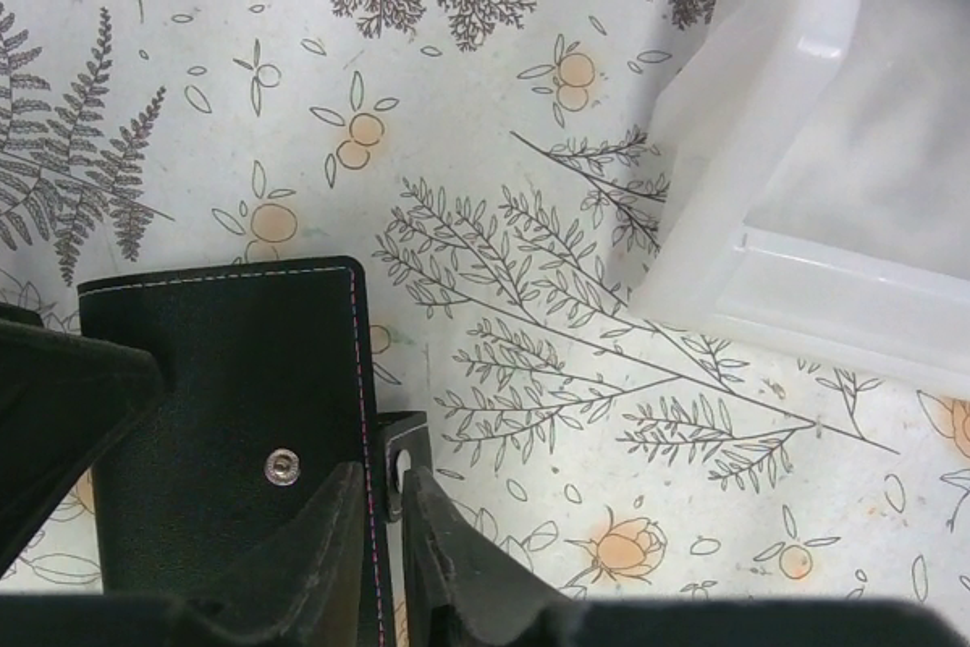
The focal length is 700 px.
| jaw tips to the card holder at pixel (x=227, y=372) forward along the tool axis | 3.5 centimeters |
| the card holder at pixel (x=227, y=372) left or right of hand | left |
